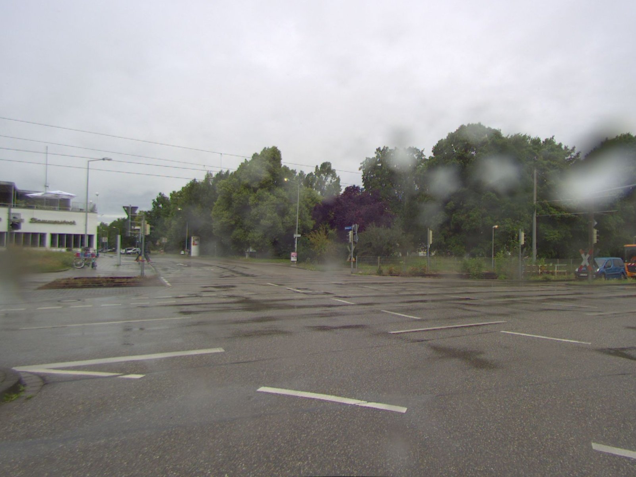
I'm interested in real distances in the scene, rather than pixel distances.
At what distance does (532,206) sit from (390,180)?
99.1 ft

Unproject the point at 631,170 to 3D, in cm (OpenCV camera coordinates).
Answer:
(4710, -981, 5572)

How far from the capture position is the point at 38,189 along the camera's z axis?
1932 inches

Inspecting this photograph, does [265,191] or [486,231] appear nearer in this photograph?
[486,231]

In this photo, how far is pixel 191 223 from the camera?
7501cm

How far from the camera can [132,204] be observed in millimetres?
23903

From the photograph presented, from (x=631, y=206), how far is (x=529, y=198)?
2680 cm

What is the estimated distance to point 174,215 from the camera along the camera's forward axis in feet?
258

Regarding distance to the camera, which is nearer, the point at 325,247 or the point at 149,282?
the point at 149,282

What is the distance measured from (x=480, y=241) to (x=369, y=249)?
1465 centimetres

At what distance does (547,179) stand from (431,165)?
1450 cm

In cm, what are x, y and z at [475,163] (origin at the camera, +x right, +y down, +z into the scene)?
(1783, -823, 4336)

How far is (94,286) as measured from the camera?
16053 millimetres

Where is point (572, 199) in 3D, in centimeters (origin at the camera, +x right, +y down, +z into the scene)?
(3196, -475, 4701)

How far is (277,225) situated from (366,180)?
24270 millimetres

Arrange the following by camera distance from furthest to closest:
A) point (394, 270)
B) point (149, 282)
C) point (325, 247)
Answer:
1. point (325, 247)
2. point (394, 270)
3. point (149, 282)

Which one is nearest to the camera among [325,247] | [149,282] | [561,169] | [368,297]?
[368,297]

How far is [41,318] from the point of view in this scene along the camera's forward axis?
142ft

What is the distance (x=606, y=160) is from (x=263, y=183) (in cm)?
5564

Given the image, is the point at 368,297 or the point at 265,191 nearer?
the point at 368,297

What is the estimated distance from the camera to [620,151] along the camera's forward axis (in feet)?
195

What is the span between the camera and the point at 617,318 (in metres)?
8.18

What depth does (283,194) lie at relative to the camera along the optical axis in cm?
5634
